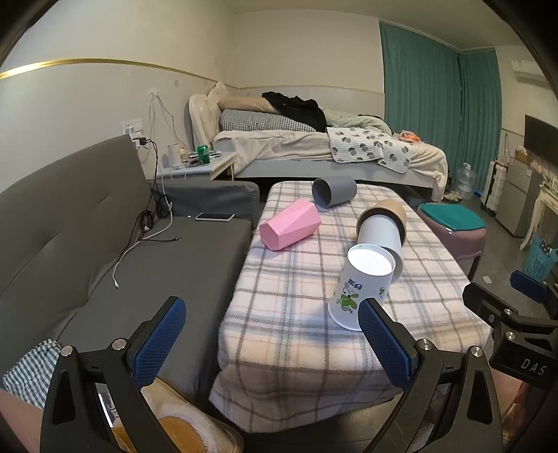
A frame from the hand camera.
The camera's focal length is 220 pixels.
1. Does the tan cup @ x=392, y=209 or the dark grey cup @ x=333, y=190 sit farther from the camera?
The dark grey cup.
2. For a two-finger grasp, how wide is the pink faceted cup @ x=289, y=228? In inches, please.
~2.3 inches.
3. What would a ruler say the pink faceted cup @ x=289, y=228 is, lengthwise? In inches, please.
~4.3 inches.
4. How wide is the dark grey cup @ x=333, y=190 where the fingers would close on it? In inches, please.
~2.7 inches.
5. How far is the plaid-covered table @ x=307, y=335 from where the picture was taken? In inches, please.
~8.7 inches.
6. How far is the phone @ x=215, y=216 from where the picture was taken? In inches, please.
~36.3 inches.
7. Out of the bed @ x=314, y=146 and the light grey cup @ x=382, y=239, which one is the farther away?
The bed.
